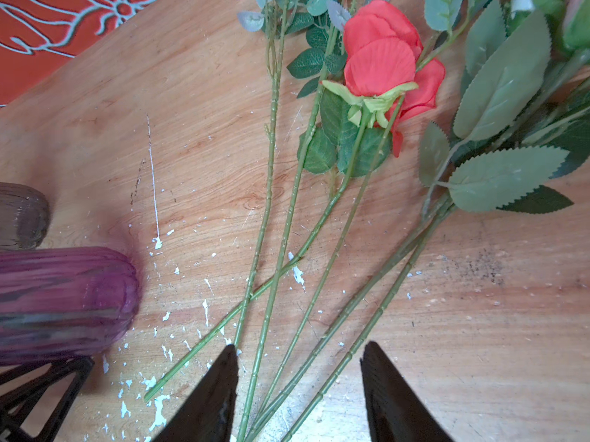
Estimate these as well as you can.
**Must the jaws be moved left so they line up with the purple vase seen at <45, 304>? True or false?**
true

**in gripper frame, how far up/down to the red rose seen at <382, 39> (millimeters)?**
111 millimeters up

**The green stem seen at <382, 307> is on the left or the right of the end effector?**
right

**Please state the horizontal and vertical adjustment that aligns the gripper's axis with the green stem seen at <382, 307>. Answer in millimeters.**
58 millimeters to the right; 44 millimeters down

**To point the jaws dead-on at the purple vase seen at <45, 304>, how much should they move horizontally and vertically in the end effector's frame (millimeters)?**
225 millimeters to the left; 79 millimeters down

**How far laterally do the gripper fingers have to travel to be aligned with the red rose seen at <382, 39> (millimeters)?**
59 millimeters to the right

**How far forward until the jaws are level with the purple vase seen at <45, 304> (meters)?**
0.102 meters

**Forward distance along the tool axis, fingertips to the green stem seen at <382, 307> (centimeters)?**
6.3 centimeters

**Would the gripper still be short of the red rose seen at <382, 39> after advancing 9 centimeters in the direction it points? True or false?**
true

